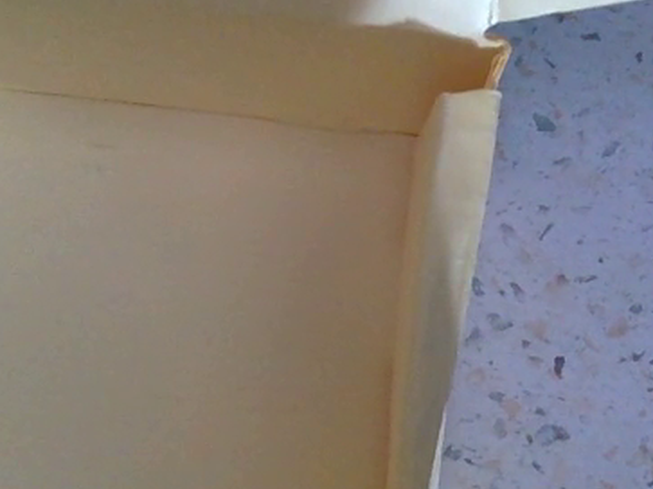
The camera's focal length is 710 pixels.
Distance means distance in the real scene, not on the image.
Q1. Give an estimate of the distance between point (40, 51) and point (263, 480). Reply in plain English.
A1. 76 mm

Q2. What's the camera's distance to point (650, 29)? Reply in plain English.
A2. The camera is 121 mm from point (650, 29).

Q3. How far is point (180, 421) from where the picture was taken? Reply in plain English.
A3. Close to 115 mm.

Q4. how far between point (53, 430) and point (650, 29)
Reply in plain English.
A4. About 122 mm.

